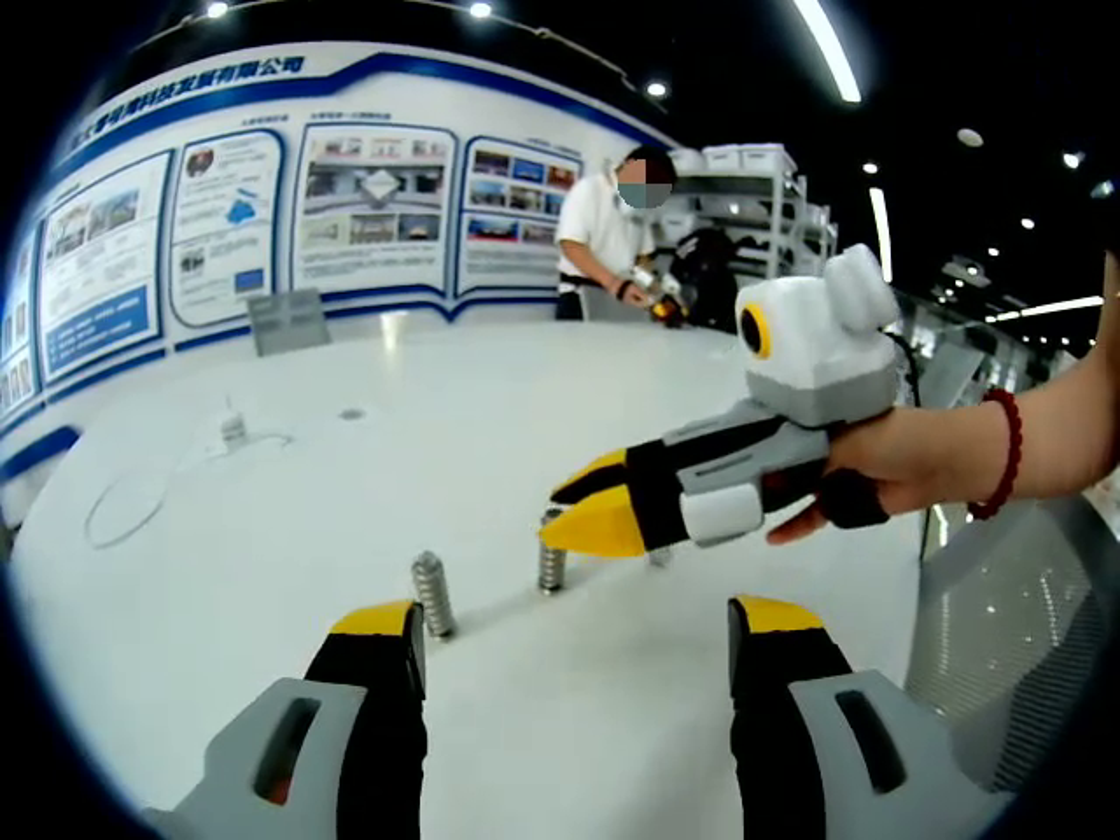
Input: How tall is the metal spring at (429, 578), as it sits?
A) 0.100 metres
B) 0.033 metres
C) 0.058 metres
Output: C
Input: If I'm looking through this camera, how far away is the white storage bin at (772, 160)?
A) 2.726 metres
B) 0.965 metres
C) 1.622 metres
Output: C
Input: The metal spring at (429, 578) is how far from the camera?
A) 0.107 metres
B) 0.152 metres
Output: B
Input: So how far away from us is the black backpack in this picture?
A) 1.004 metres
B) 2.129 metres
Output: B
